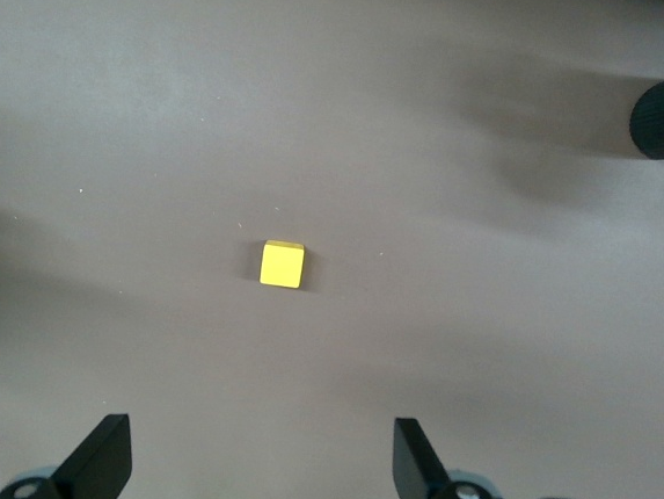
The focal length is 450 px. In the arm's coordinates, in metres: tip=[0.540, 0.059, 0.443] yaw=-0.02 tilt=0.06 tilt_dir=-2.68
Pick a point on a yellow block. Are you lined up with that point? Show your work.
Yellow block: pixel (282, 269)
Spot straight below the gripper: (302, 266)
Offset right in the image ≈ -0.025 m
Offset up in the image ≈ -0.003 m
Image right, in the arm's axes = (cos(yaw), sin(yaw)) = (cos(-0.02), sin(-0.02)) = (1.000, -0.020)
Image up, in the arm's axes = (-sin(yaw), cos(yaw)) = (0.020, 1.000)
Move = offset right * image right + offset up * image up = -0.025 * (1.000, -0.020) + (-0.003) * (0.020, 1.000) = (-0.025, -0.003) m
New position = tip + move = (0.540, 0.059) + (-0.025, -0.003) = (0.515, 0.056) m
Distance to move = sqrt((-0.025)^2 + (-0.003)^2) = 0.025 m
Lined up (within 0.02 m)? 0.025 >= 0.02, so no
